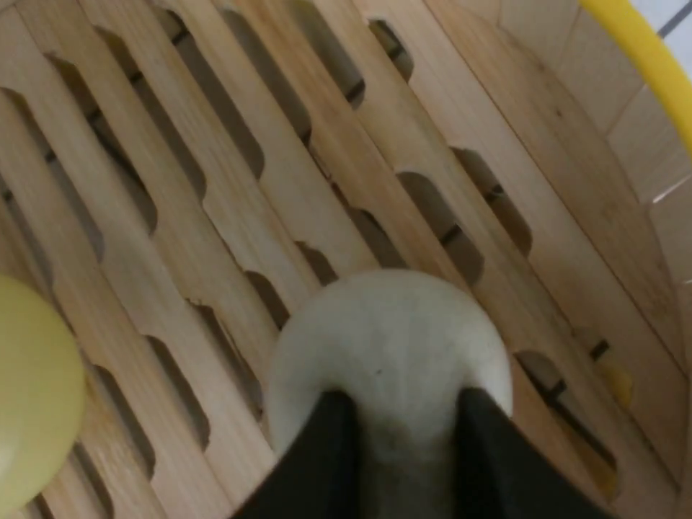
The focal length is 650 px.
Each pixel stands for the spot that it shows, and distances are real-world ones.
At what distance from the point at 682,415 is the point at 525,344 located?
0.036m

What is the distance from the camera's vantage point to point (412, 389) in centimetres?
10.7

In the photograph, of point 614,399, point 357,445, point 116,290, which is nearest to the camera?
point 357,445

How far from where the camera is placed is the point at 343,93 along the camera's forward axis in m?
0.163

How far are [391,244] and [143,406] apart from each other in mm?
71

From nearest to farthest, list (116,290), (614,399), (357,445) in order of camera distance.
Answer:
1. (357,445)
2. (614,399)
3. (116,290)

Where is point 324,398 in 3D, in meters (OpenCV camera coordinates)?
(-0.004, 0.024, 0.110)

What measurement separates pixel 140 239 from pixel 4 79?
0.057m

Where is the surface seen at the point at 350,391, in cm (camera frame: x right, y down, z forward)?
(0.1, 2.2, 11.0)

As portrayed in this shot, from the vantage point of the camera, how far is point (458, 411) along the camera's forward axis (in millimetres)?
107

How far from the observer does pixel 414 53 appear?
0.161 m

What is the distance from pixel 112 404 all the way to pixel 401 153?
0.092 meters

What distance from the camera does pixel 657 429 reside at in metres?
0.137

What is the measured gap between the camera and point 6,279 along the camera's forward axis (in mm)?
144

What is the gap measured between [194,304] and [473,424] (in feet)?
0.279

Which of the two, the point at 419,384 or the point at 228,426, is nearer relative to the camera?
the point at 419,384

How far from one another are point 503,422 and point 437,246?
2.45 inches

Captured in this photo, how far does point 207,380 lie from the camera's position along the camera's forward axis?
0.514ft

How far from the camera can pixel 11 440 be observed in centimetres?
13.2

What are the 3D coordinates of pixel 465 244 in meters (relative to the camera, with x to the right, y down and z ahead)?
(0.028, -0.004, 0.154)

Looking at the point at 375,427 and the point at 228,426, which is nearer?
the point at 375,427

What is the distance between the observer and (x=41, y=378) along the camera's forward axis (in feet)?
0.442
